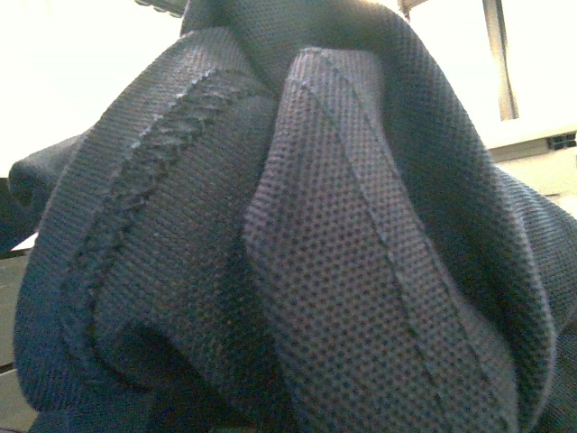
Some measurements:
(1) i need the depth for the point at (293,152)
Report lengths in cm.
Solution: 5.4
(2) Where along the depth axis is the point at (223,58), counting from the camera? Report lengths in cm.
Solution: 6.1
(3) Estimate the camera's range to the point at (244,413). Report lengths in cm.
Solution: 5.6
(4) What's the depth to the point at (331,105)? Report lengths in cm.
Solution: 5.6
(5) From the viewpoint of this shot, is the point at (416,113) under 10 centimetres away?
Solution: yes
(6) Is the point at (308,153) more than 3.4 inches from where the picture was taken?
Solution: no
